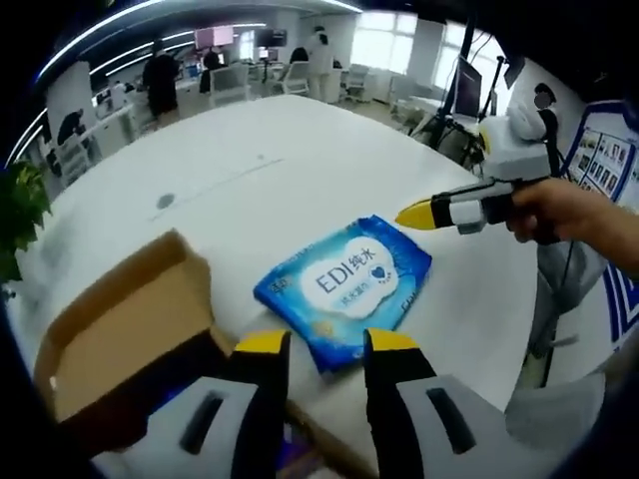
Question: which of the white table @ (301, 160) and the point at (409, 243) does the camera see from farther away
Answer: The white table @ (301, 160).

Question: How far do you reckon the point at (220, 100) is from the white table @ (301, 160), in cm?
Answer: ~224.3 cm.

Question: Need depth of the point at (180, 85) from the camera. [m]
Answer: ~1.687 m.

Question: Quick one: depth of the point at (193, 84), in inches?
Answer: ~65.2 in.

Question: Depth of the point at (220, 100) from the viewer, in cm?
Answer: ~175.9 cm.

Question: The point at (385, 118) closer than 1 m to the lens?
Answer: No.

